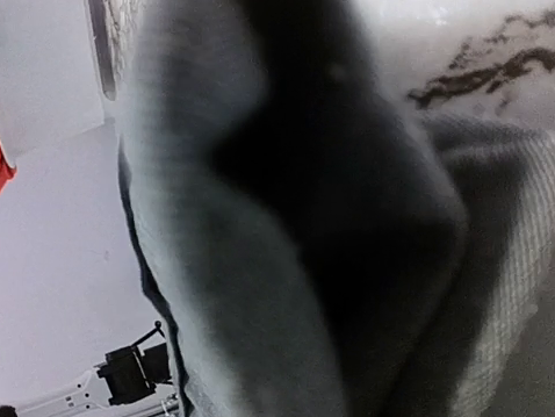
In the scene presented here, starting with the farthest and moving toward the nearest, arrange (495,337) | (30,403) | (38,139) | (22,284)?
(22,284) > (30,403) > (38,139) > (495,337)

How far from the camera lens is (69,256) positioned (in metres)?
0.710

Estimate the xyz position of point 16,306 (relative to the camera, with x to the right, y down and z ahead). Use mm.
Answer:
(-519, 193, 665)

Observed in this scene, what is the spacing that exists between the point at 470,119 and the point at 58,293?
824 millimetres

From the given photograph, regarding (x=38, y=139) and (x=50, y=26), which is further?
(x=38, y=139)

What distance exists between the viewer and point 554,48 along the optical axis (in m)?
0.038

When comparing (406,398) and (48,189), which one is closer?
(406,398)

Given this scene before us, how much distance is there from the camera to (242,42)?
2.88 inches

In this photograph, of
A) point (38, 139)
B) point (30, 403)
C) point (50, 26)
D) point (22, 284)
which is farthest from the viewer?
point (22, 284)

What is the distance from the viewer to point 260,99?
77 millimetres

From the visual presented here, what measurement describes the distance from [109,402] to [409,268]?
0.598 meters

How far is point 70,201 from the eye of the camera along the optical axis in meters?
0.695

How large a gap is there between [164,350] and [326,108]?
62.0 cm

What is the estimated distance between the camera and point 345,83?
0.241ft

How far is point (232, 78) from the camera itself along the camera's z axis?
7.4 cm

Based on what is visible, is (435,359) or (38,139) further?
(38,139)

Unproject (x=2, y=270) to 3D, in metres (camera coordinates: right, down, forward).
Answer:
(-0.534, 0.118, 0.647)

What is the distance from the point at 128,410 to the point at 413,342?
0.917 meters

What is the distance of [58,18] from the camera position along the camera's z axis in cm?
40.2

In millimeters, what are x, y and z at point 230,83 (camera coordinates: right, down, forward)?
(-9, -24, 74)

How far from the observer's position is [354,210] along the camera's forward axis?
7.4cm

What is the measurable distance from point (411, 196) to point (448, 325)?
2.3 cm

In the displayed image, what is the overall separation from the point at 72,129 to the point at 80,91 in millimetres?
54
